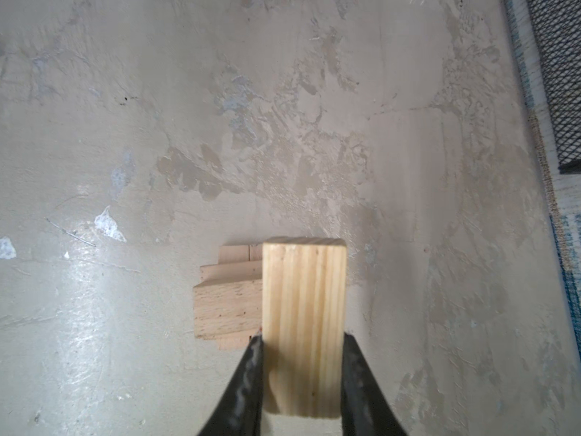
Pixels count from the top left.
deeper object, the point at (468, 39) vs the held wood block at (303, 282)	the point at (468, 39)
the point at (254, 77) z distance from camera	24.3 cm
depth reading for the plain block at (303, 321)	8.6 cm
the point at (103, 215) depth (from camera)	20.7 cm
closest to lens, the point at (163, 343) or the point at (204, 307)	the point at (204, 307)
the point at (263, 419) camera distance	20.5 cm
